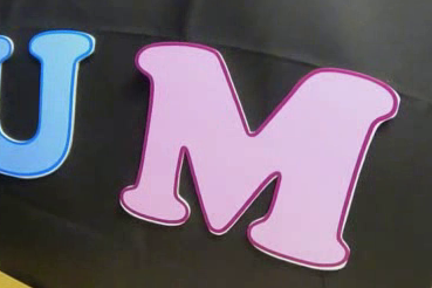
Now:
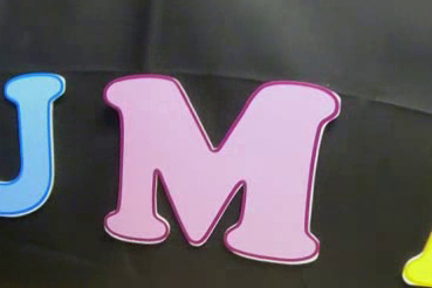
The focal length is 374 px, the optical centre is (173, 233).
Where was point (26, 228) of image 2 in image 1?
[36, 191]
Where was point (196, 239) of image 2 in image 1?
[217, 227]
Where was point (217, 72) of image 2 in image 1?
[265, 49]
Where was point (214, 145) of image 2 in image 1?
[252, 129]
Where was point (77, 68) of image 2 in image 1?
[110, 28]
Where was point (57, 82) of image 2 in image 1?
[87, 41]
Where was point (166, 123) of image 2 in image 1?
[202, 98]
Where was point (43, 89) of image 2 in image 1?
[71, 47]
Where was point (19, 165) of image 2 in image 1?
[36, 125]
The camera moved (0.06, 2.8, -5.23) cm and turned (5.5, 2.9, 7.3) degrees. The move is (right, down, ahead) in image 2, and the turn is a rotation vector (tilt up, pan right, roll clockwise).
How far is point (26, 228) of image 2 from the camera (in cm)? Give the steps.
In image 1: (36, 191)
Lens distortion: too large to triangulate
Estimated depth: about 73.9 cm
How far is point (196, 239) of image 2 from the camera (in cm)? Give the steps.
In image 1: (217, 227)
Lens distortion: small
With the camera's turn undone = (217, 227) rotated by (-5.5, -2.9, -7.3) degrees = (199, 258)
Parallax in y = 258 - 239 = 19 px
Pixels from centre = 258 - 233 = 25 px
Depth = (focal length * move down - pixels from centre * move ahead) / parallax = (374 * 2.8 - 25 * (-5.23)) / 19 = (1047.2 - (-130.75)) / 19 = 1177.95 / 19 = 62.0 cm
